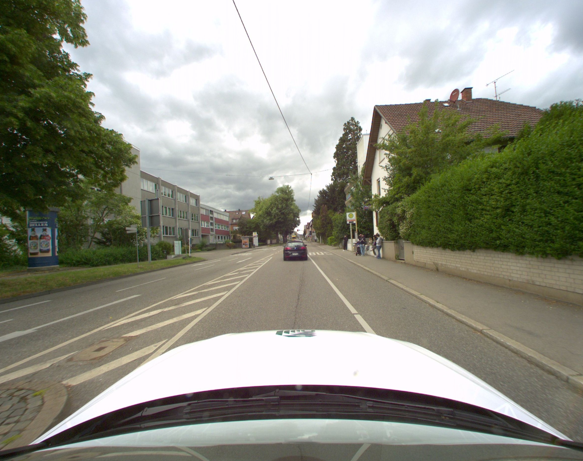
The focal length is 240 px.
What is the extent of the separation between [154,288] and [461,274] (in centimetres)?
984

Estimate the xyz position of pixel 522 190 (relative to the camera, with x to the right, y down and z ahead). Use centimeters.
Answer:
(471, -80, 491)

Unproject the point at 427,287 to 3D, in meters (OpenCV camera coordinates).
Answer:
(3.51, 1.46, 6.16)

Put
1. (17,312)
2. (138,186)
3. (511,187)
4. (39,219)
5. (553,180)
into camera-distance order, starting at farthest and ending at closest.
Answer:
(138,186), (39,219), (17,312), (511,187), (553,180)

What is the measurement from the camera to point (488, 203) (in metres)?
5.70

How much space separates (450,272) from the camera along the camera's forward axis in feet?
26.1

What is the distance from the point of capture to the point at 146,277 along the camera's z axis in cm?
1164

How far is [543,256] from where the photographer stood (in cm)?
488

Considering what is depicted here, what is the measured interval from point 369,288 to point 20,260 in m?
24.5

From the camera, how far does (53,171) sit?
34.9 feet

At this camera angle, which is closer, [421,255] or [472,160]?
[472,160]

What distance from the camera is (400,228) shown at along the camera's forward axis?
11240 millimetres

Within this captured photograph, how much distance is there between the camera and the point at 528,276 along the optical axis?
5228mm

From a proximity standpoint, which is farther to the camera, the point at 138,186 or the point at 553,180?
the point at 138,186

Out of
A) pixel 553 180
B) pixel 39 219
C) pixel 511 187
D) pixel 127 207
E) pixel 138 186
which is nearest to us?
pixel 553 180

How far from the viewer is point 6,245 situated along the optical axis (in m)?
16.4

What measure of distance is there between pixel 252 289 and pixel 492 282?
252 inches

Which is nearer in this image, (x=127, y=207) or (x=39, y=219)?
(x=39, y=219)

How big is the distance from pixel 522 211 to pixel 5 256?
87.4 ft

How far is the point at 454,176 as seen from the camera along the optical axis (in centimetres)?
718

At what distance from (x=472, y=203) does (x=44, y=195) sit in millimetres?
15995

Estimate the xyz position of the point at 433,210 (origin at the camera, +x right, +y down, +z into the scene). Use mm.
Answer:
(4817, -665, 8174)

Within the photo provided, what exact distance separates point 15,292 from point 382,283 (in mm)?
12660
